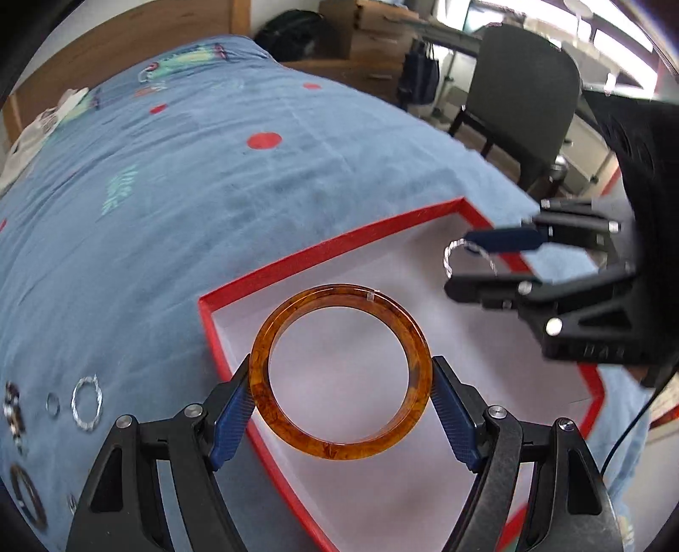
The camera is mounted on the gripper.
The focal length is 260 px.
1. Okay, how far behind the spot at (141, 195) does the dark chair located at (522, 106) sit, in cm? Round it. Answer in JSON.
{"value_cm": 34}
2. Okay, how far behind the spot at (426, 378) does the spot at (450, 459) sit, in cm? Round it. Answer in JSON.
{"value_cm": 3}
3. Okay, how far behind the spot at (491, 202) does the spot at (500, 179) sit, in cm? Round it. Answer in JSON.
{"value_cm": 6}
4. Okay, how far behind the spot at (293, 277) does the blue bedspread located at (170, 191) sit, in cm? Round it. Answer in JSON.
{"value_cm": 6}
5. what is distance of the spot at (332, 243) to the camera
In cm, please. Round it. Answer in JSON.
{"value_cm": 15}
